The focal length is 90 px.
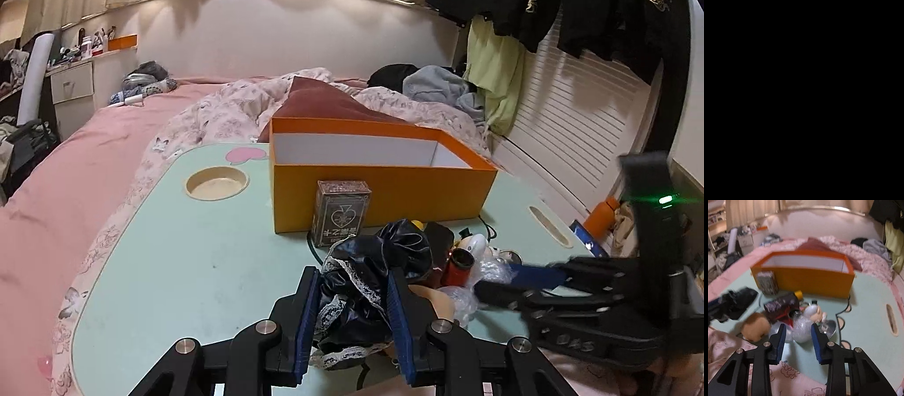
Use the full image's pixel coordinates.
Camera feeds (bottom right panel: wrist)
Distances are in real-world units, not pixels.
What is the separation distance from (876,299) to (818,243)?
35.2cm

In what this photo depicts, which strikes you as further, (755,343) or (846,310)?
(846,310)

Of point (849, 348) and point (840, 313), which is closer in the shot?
point (849, 348)

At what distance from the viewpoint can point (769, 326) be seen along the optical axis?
14.8 cm

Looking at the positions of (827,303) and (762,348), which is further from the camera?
(827,303)

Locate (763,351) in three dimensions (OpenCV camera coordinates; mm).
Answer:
(-34, 44, 61)

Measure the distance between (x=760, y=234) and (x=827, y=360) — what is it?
5.456 ft

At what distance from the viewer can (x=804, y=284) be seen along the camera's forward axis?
210 millimetres

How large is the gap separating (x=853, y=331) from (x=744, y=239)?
1.82 m

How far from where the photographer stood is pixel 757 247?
0.86m

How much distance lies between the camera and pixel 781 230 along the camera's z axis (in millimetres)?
1242

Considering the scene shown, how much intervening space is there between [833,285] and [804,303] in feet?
0.25

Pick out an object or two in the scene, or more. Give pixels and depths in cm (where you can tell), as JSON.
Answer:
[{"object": "white doll", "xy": [813, 310]}, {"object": "tan plush", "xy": [756, 328], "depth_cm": 13.5}, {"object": "dark cable", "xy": [839, 334]}]

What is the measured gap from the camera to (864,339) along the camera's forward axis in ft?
0.49

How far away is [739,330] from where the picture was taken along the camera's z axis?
0.15 m

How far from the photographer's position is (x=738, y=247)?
1.17 metres

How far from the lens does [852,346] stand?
0.454 ft

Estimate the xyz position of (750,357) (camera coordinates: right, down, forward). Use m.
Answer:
(-0.047, 0.050, 0.057)
